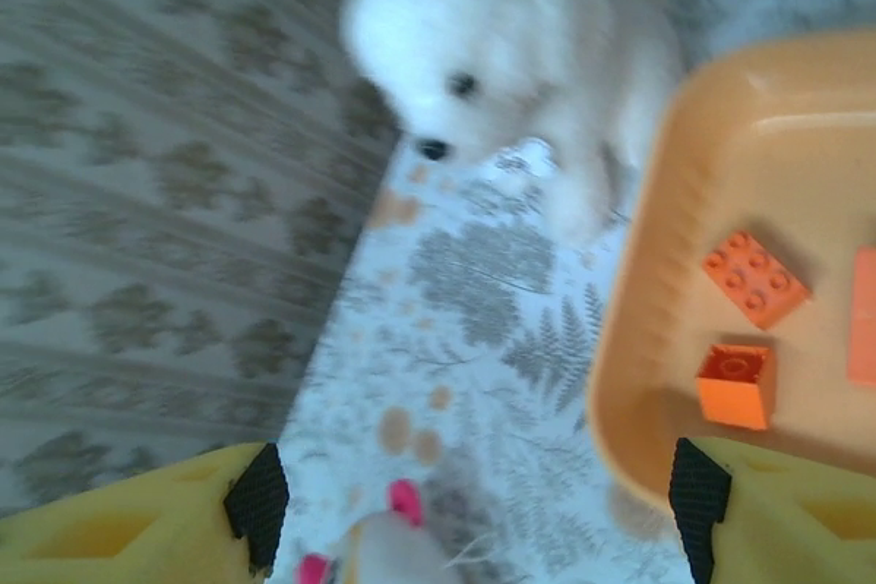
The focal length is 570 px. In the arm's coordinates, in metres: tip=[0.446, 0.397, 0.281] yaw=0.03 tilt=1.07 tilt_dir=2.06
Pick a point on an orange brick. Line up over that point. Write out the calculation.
Orange brick: pixel (762, 287)
Spot straight below the gripper: (816, 504)
Error right in the image ~ 0.005 m, ignoring height (the point only appears left of the landing spot because of the viewpoint)
Error up in the image ~ 0.105 m
Image right, in the arm's axes = (cos(yaw), sin(yaw)) = (cos(0.03), sin(0.03)) = (1.000, 0.030)
Image up, in the arm's axes = (-sin(yaw), cos(yaw)) = (-0.030, 1.000)
Move = error right * image right + error up * image up = 0.005 * (1.000, 0.030) + 0.105 * (-0.030, 1.000) = (0.002, 0.105) m
Goal = tip + move = (0.446, 0.397) + (0.002, 0.105) = (0.448, 0.502) m
Length of the move = sqrt(0.002**2 + 0.105**2) = 0.105 m
Lined up before the move (within 0.02 m)? 0.105 >= 0.02, so no
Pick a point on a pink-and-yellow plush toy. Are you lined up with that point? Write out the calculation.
Pink-and-yellow plush toy: pixel (388, 558)
Spot straight below the gripper: (816, 504)
Error right in the image ~ -0.229 m
Error up in the image ~ -0.022 m
Image right, in the arm's axes = (cos(yaw), sin(yaw)) = (cos(0.03), sin(0.03)) = (1.000, 0.030)
Image up, in the arm's axes = (-sin(yaw), cos(yaw)) = (-0.030, 1.000)
Move = error right * image right + error up * image up = -0.229 * (1.000, 0.030) + (-0.022) * (-0.030, 1.000) = (-0.228, -0.029) m
Goal = tip + move = (0.446, 0.397) + (-0.228, -0.029) = (0.218, 0.368) m
Length of the move = sqrt((-0.228)**2 + (-0.029)**2) = 0.230 m
Lined up (within 0.02 m)? 0.230 >= 0.02, so no
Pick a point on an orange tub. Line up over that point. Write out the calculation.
Orange tub: pixel (797, 141)
Spot straight below the gripper: (816, 504)
Error right in the image ~ 0.042 m, ignoring height (the point only appears left of the landing spot because of the viewpoint)
Error up in the image ~ 0.193 m
Image right, in the arm's axes = (cos(yaw), sin(yaw)) = (cos(0.03), sin(0.03)) = (1.000, 0.030)
Image up, in the arm's axes = (-sin(yaw), cos(yaw)) = (-0.030, 1.000)
Move = error right * image right + error up * image up = 0.042 * (1.000, 0.030) + 0.193 * (-0.030, 1.000) = (0.036, 0.194) m
Goal = tip + move = (0.446, 0.397) + (0.036, 0.194) = (0.482, 0.591) m
Length of the move = sqrt(0.036**2 + 0.194**2) = 0.197 m
Lined up before the move (within 0.02 m)? 0.197 >= 0.02, so no
